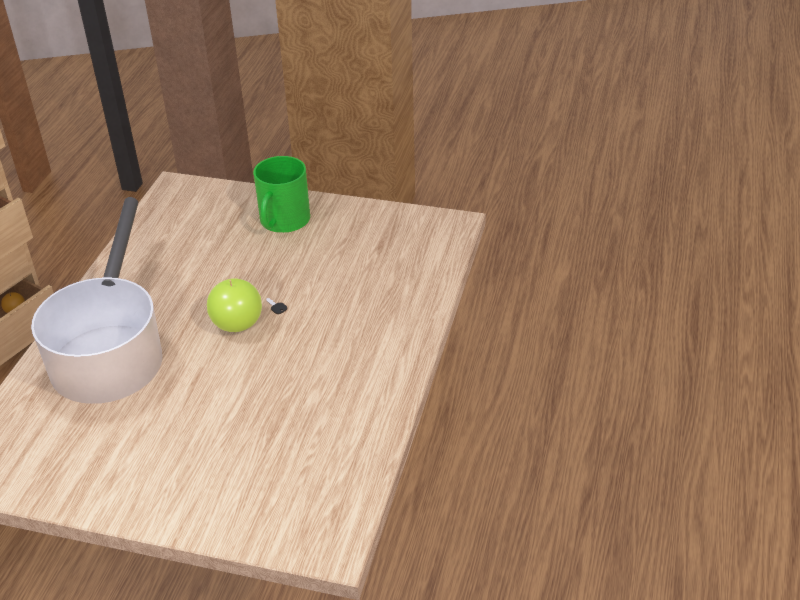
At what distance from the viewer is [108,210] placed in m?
3.463

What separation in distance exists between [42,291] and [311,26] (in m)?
1.025

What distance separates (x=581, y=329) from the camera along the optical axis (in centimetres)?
297.4

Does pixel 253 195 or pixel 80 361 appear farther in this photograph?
pixel 253 195

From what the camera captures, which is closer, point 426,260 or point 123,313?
point 123,313

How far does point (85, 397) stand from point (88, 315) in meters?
0.157

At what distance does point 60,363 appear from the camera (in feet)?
4.897

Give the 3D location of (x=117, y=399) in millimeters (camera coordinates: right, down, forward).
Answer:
(-403, 142, 1542)

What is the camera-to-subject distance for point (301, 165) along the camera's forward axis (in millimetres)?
1825

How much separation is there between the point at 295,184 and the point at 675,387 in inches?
55.40

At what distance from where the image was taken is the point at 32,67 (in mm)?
4208

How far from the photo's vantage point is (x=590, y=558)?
2.400 metres

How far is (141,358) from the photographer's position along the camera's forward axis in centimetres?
153.1

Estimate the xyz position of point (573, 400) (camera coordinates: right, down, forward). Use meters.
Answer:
(0.444, 0.257, 2.770)

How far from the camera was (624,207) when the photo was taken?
3.402 meters

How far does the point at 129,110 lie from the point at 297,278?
2436 millimetres

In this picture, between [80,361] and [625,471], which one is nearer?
[80,361]
